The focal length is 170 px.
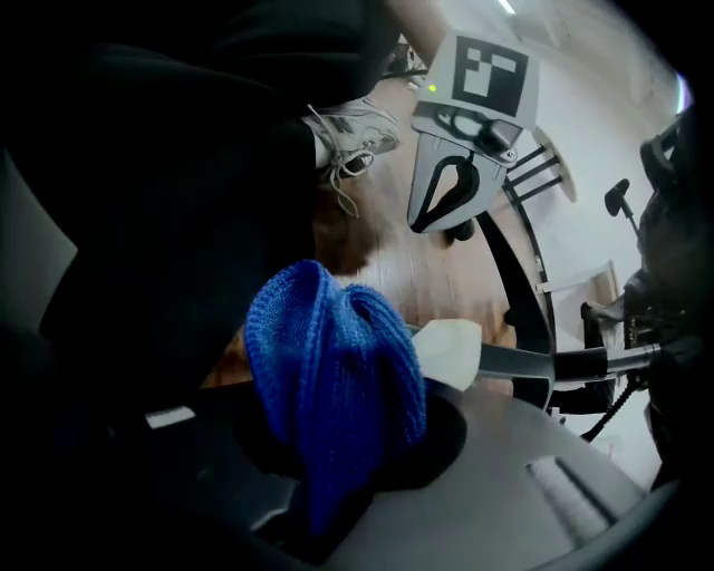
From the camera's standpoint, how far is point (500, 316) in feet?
1.420

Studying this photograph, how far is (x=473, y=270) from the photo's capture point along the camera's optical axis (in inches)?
15.47

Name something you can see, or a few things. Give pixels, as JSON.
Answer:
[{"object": "blue cloth", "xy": [336, 380]}]

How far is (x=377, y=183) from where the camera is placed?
0.955 feet

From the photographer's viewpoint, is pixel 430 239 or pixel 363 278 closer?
pixel 363 278

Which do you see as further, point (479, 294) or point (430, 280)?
point (479, 294)

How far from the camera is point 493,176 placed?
120 mm

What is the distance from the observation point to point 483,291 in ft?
1.305

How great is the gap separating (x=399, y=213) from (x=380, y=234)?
7.9 cm

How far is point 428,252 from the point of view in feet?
1.012

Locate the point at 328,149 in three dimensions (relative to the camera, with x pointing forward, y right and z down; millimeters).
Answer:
(170, -31, -156)

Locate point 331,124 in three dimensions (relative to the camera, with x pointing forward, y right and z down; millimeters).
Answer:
(166, -29, -198)

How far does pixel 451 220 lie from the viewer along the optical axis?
6.30 inches

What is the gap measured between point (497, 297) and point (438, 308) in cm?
34.8

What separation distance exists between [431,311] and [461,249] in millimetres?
227

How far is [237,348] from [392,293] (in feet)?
0.660

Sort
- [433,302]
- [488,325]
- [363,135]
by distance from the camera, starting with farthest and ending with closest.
[488,325] > [433,302] > [363,135]

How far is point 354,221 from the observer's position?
24.0cm
